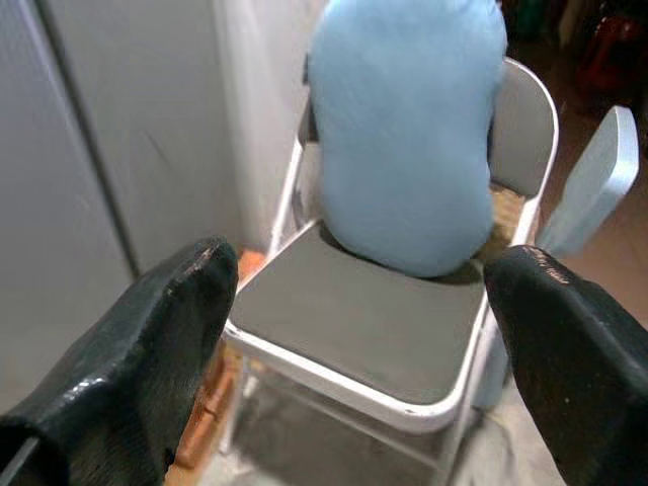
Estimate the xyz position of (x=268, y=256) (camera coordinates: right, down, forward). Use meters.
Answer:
(-0.105, 0.032, 0.771)

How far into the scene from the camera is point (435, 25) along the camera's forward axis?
550 millimetres

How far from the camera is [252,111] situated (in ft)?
3.061

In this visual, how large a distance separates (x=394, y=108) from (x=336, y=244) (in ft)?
0.952

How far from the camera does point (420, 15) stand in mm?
558

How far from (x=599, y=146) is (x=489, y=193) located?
0.949 ft

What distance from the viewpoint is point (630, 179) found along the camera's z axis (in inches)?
22.28

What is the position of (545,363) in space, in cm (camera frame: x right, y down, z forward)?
(4.2, 2.3, 7.8)

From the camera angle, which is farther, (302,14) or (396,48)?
(302,14)

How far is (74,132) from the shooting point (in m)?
0.544

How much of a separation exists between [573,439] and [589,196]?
2.173ft

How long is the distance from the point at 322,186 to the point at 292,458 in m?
0.561

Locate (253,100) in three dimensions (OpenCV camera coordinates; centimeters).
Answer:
(-16.0, -31.2, 92.0)

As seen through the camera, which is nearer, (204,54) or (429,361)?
(429,361)

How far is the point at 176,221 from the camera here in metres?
0.799

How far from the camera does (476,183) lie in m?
0.608

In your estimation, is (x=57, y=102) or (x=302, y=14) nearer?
(x=57, y=102)

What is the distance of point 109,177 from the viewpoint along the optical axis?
61.2 centimetres

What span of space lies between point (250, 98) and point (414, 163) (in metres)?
0.477

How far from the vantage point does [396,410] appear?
0.504 m

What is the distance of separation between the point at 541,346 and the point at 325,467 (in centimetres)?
87.9
